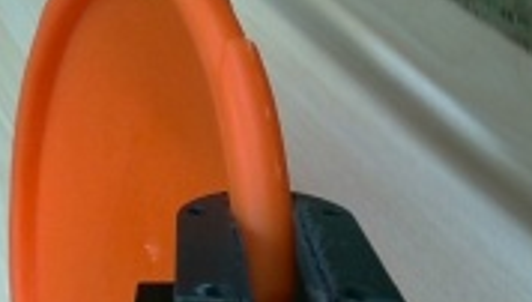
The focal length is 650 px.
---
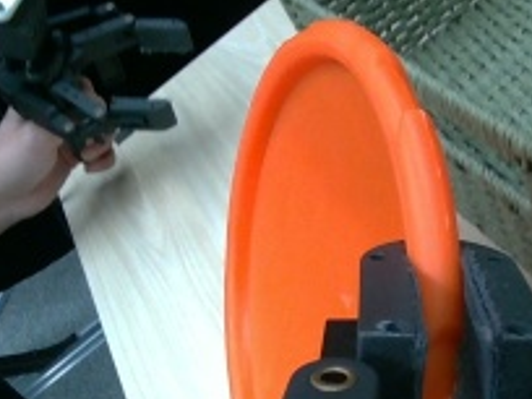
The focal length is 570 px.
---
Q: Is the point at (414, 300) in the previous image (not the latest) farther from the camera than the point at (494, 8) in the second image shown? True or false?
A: false
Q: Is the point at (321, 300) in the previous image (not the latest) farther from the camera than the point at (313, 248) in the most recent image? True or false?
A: false
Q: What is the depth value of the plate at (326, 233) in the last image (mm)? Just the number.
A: 198
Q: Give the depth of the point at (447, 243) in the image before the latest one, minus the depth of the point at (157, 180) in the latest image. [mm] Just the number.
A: -339
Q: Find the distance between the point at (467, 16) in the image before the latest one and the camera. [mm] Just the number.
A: 235
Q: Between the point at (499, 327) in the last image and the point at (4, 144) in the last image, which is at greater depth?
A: point at (4, 144) in the last image
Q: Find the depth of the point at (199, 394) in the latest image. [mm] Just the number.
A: 368
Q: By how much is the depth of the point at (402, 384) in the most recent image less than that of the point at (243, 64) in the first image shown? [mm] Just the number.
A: 28
